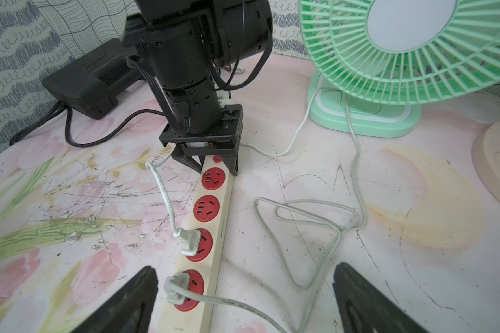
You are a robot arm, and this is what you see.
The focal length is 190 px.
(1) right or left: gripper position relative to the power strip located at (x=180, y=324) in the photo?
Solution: Right.
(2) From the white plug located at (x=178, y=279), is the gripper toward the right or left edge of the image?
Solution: Right.
